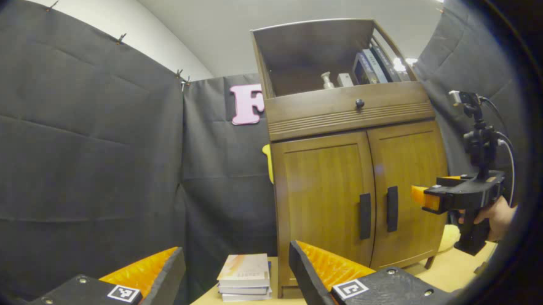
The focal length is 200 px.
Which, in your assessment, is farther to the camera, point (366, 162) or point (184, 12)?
point (184, 12)

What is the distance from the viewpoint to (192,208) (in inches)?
45.26

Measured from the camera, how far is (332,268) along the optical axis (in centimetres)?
10.3

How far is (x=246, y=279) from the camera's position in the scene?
55.3 cm

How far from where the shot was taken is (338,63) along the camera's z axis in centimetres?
102.3

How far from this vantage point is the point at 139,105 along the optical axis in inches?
35.71

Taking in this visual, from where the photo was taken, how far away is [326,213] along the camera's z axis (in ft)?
1.82

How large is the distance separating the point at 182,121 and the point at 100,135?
728 mm

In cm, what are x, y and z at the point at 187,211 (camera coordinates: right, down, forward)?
(-52.5, 44.1, 113.5)

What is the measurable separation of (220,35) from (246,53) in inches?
23.76

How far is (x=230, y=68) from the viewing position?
317.7cm

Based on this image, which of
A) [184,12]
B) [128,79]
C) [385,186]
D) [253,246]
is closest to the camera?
[385,186]

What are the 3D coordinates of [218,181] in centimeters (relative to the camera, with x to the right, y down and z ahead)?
(-33.2, 21.1, 120.5)

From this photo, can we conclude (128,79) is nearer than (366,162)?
No

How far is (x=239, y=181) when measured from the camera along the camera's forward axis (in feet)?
3.99

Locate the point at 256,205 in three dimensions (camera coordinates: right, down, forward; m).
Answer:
(-0.087, 0.375, 1.186)

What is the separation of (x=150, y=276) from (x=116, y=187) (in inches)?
33.32

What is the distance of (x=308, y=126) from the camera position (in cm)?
60.5

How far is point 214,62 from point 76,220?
10.779 feet

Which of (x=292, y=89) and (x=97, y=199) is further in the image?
(x=292, y=89)

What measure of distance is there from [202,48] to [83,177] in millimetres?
2844

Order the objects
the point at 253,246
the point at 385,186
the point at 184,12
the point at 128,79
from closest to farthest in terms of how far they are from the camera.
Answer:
the point at 385,186
the point at 128,79
the point at 253,246
the point at 184,12

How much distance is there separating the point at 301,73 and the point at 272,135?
2.200ft
